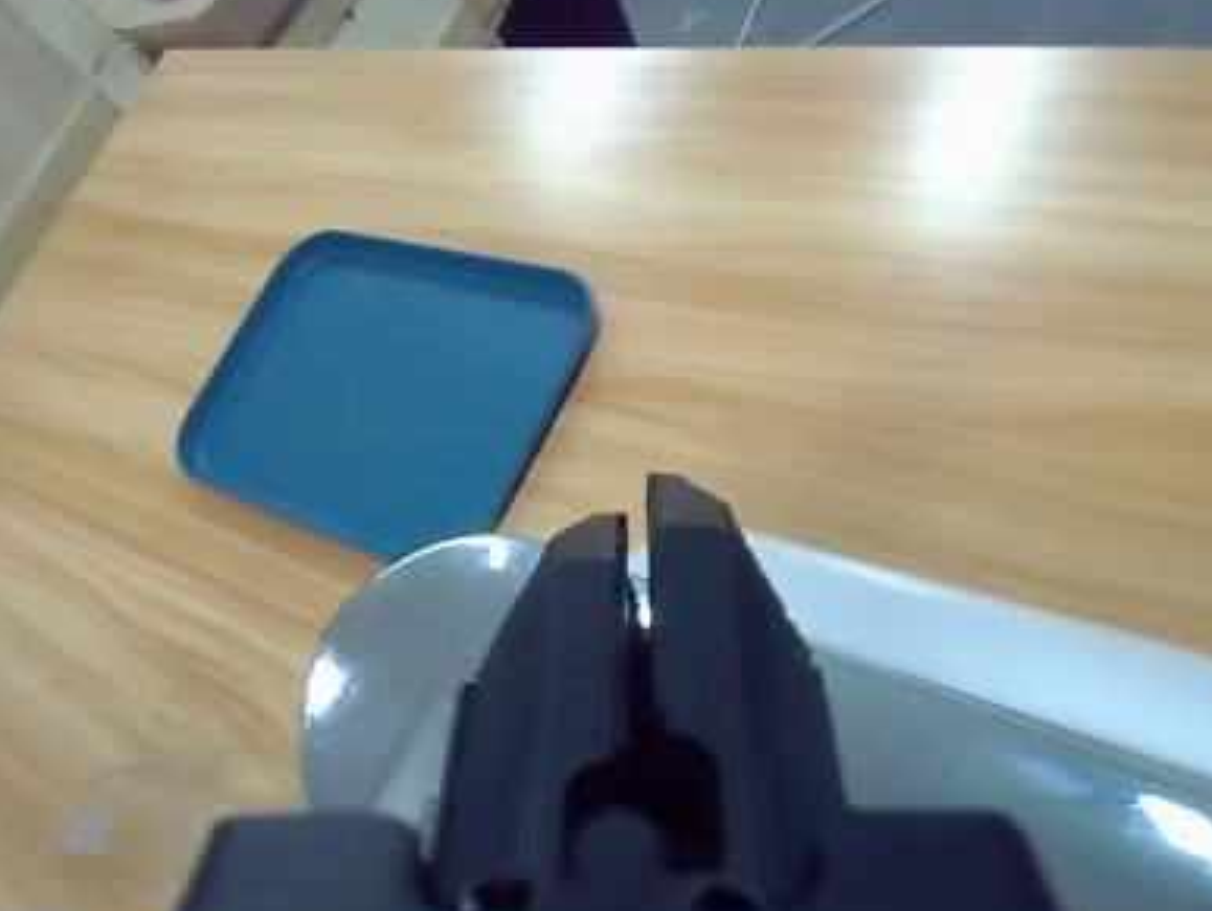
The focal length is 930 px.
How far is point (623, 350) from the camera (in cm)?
42.5
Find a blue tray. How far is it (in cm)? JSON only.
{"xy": [384, 394], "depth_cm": 47.4}
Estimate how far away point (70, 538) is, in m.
0.539
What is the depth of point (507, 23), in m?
1.482
